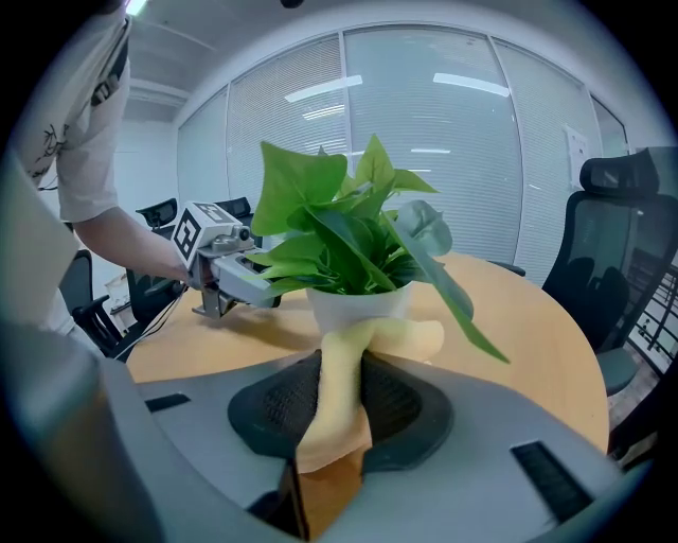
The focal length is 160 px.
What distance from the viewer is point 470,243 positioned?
84.0 centimetres

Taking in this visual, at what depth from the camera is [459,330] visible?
0.20 m

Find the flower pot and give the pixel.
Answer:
[360, 303]

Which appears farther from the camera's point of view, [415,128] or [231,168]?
[231,168]

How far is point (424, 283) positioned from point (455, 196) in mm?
796

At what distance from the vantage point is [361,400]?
0.10 meters

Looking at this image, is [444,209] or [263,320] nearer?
[263,320]

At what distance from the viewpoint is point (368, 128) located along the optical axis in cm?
78.4

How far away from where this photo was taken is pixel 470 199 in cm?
76.0

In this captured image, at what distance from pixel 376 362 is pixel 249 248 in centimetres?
23.7

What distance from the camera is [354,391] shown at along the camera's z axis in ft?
0.31

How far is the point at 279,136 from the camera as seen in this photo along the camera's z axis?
92.9cm

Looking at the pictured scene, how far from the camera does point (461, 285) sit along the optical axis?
0.33 m

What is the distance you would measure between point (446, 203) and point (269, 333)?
1.06m

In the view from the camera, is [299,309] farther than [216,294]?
Yes

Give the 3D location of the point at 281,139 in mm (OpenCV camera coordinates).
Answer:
(-437, -951, 933)

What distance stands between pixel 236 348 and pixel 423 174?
3.620ft

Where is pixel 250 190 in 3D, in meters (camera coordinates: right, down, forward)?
(-0.744, -0.658, 1.132)

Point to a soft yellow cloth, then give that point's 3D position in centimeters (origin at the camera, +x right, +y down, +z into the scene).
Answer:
(337, 374), at (-0.3, 6.9, 9.6)
